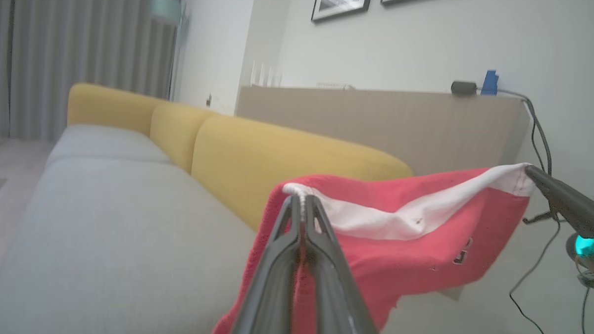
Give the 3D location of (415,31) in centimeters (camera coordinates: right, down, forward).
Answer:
(54.2, -62.3, 112.0)

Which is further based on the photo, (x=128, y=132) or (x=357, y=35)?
(x=128, y=132)

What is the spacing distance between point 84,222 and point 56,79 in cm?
296.5

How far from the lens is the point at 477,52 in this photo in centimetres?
92.6

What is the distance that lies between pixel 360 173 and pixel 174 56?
329.5cm

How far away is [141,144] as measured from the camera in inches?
65.81

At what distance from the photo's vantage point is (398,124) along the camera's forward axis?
0.82m

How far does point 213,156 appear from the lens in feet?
3.81

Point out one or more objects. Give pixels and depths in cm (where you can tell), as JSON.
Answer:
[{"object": "red cloth garment", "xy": [419, 261]}, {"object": "light wood-grain wall panel", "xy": [379, 122], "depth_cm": 87.4}]

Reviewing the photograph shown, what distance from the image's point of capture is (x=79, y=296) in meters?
0.36

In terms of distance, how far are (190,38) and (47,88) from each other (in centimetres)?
155.7

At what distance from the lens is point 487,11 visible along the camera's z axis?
914mm

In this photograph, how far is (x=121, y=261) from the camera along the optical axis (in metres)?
0.45

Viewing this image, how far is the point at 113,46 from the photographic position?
270.5 centimetres

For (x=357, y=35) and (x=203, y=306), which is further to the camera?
(x=357, y=35)

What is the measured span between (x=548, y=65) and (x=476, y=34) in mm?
280

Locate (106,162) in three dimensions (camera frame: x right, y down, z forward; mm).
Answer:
(-828, -20, 1045)

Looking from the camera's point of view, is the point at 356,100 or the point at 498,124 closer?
the point at 498,124
